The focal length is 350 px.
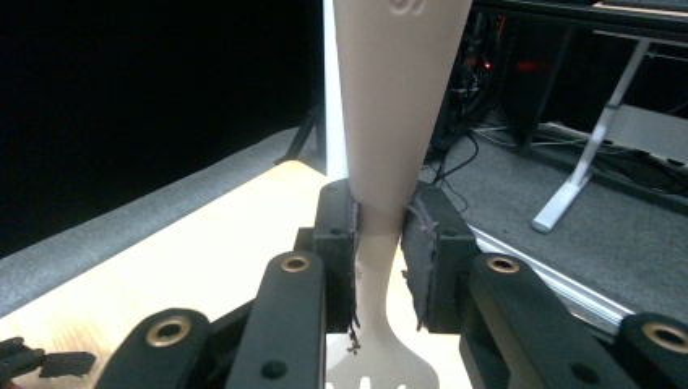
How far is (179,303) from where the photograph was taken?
0.426 meters

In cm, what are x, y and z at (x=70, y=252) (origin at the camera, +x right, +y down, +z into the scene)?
(-101.8, 21.2, 130.7)

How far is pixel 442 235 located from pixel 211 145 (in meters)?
1.619

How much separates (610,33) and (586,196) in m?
0.871

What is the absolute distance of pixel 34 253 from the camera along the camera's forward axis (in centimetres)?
130.4

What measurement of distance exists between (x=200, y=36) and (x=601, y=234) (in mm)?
1647

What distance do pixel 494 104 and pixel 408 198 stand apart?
2068mm

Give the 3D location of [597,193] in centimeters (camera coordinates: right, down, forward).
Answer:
(106.0, -0.7, 144.9)

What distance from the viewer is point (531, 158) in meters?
1.666

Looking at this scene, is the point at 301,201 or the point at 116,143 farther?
the point at 116,143

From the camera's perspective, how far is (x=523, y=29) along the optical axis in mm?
1552

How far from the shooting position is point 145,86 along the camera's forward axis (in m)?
1.256

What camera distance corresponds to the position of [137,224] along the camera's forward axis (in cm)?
141.2

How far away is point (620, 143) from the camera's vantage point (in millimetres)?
1290

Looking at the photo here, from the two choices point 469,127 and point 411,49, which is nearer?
point 411,49

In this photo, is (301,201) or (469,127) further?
(469,127)

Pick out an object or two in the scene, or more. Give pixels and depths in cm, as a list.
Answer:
- pale slotted spatula (382, 162): 8.2 cm

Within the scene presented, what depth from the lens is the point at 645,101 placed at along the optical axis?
135.5 cm
